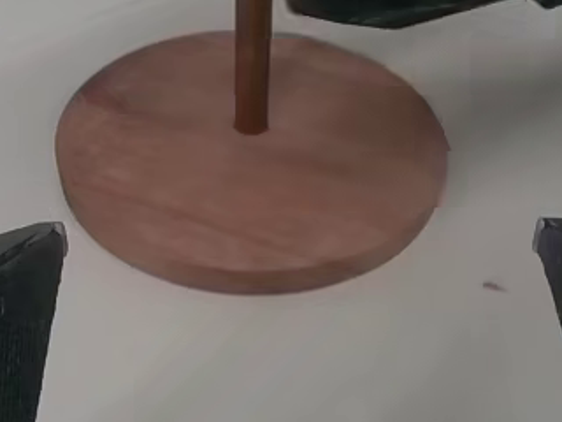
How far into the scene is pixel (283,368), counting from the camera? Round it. 19 centimetres or so.
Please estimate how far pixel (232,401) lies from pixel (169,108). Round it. Best guess: 12 centimetres.
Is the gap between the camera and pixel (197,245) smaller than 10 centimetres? No.
